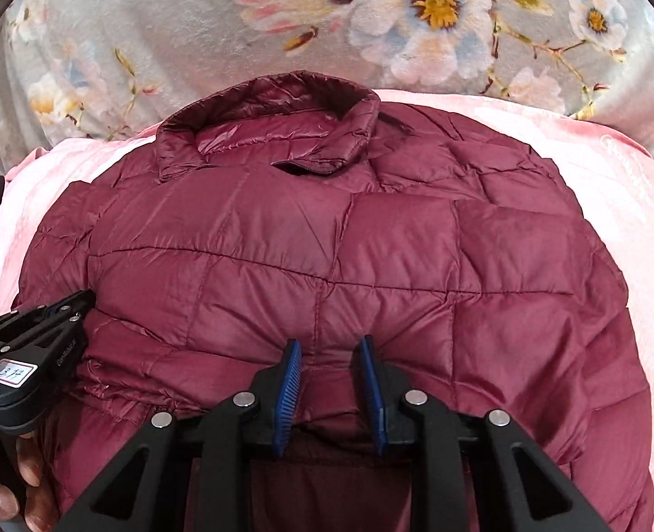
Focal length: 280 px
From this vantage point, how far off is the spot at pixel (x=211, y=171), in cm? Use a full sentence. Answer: From where the picture was taken, the spot at pixel (x=211, y=171) is about 16.8 cm away.
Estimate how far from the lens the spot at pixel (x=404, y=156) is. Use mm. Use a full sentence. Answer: The spot at pixel (x=404, y=156) has a depth from the camera of 186 mm.
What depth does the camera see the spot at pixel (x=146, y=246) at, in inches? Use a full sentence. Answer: The camera sees the spot at pixel (x=146, y=246) at a depth of 5.6 in.
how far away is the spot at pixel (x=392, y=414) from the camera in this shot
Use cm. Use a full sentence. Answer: Along the camera's viewing axis, the spot at pixel (x=392, y=414) is 6.9 cm out.
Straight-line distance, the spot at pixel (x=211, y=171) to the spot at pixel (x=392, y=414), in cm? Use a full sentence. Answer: The distance separating the spot at pixel (x=211, y=171) and the spot at pixel (x=392, y=414) is roughly 17.4 cm.
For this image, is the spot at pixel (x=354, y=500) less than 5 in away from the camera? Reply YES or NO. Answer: YES
